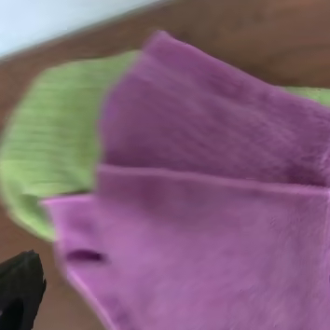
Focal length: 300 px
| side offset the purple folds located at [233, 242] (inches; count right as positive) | 1.2 |
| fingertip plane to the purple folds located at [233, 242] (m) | 0.083 |
